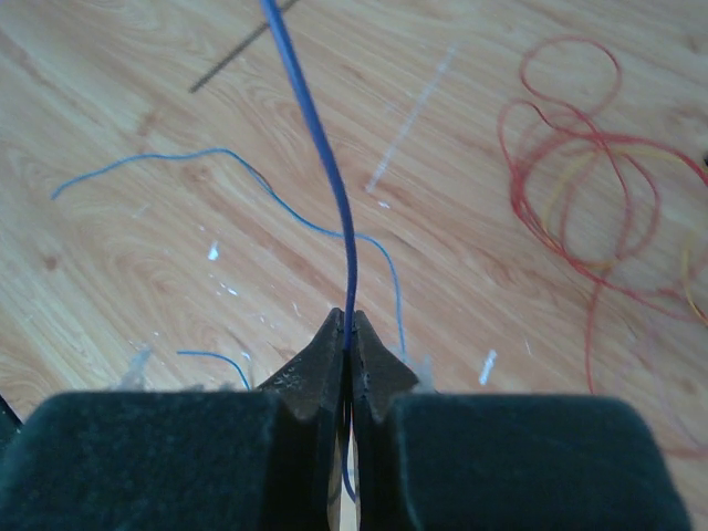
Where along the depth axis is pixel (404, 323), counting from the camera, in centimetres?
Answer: around 34.5 cm
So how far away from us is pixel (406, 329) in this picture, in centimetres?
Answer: around 34.3 cm
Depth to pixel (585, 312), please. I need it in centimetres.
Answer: around 32.2 cm
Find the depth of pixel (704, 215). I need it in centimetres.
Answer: around 32.3 cm
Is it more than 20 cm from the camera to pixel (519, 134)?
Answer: yep
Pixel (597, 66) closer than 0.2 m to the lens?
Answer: nope
